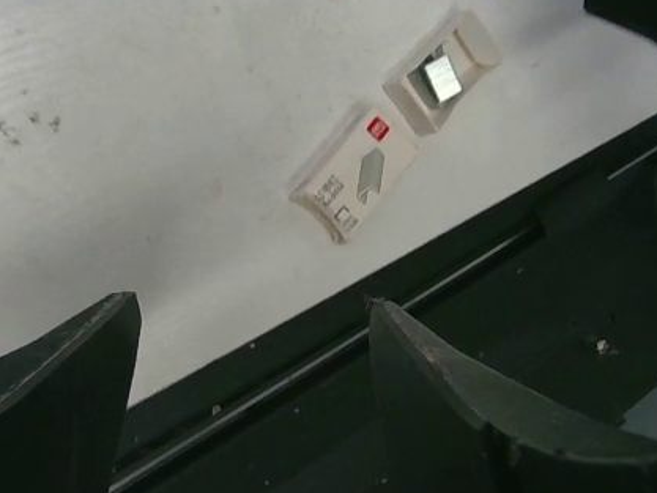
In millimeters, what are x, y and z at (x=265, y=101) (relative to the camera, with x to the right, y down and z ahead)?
(-27, -61, 260)

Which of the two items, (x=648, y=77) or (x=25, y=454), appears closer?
(x=25, y=454)

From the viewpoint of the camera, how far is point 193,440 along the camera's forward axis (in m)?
0.263

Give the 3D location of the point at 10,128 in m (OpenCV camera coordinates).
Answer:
(-0.115, -0.043, 0.214)

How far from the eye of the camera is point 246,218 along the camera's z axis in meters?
0.261

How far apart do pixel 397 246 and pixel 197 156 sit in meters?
0.106

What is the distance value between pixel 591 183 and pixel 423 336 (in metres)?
0.279

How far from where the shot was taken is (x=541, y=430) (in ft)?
0.247

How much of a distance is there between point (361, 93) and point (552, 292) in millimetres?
157

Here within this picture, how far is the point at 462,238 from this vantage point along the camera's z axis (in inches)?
12.62

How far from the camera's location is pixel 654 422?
1.311 ft

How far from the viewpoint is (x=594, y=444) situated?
68 mm

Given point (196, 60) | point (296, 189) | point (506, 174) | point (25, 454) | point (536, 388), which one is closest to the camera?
point (25, 454)

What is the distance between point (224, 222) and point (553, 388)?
0.698 ft

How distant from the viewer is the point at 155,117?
0.239 m

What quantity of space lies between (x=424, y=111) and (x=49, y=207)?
17.1cm

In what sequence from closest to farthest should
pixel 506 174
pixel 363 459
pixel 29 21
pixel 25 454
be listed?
1. pixel 25 454
2. pixel 29 21
3. pixel 363 459
4. pixel 506 174

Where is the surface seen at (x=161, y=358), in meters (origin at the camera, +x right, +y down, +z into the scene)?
(-0.069, 0.046, 0.250)

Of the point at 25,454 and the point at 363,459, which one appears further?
the point at 363,459

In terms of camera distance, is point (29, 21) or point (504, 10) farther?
point (504, 10)

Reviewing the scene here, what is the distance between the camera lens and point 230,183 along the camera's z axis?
25.6cm

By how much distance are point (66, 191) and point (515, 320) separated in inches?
9.26

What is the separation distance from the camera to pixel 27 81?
215 millimetres
